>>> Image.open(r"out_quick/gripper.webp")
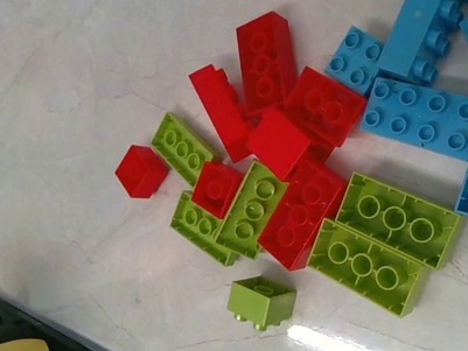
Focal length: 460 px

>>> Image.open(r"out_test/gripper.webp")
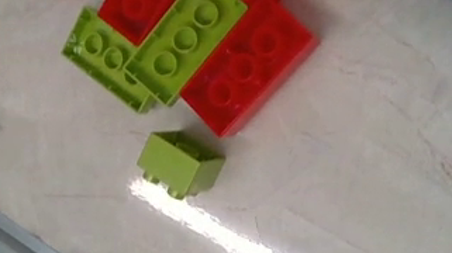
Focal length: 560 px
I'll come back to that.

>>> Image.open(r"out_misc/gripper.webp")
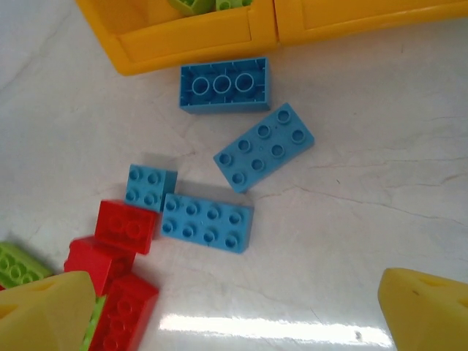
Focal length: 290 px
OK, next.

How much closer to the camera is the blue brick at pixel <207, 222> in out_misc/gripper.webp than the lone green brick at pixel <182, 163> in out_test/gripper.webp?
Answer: 6.7 cm
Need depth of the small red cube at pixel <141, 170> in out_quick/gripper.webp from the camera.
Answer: approx. 36.7 cm
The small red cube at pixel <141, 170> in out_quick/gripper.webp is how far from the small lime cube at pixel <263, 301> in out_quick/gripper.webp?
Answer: approx. 15.3 cm
